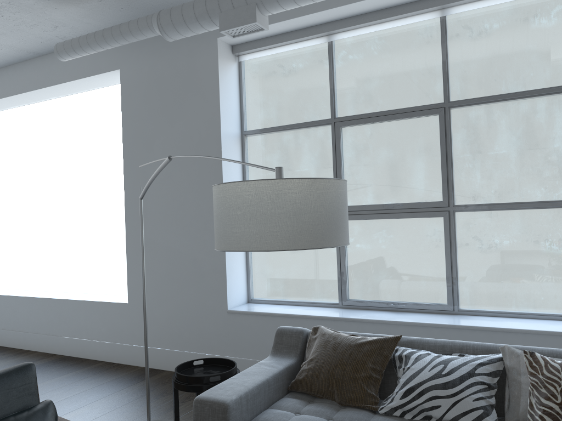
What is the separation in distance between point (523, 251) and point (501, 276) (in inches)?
56.0

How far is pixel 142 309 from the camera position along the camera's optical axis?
4.62m

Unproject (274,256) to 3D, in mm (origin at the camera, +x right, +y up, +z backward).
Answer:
(-223, -1507, -15818)

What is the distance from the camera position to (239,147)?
443cm

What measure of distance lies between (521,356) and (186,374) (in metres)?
1.74

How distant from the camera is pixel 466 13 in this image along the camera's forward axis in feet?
61.1

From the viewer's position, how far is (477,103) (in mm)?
3523

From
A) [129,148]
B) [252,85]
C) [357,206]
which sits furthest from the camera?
[252,85]

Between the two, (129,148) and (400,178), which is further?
(400,178)

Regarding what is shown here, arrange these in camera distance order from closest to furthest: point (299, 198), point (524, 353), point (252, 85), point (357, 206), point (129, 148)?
point (299, 198) → point (524, 353) → point (357, 206) → point (129, 148) → point (252, 85)

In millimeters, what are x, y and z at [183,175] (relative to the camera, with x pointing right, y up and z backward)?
(-881, 314, -4378)

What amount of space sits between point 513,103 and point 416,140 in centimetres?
365

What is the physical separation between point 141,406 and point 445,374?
2346mm

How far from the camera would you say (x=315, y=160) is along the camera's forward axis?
16.3m

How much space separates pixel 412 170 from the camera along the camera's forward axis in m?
18.6

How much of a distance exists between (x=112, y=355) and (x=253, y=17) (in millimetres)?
3459

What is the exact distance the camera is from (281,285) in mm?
15317

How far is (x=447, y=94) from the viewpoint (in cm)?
361

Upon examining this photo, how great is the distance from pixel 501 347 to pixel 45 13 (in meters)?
4.36

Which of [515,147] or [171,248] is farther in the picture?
[515,147]

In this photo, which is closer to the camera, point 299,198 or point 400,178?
point 299,198

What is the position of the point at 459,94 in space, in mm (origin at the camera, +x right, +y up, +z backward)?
(6739, 4400, -18361)

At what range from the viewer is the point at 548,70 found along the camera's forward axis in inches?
754
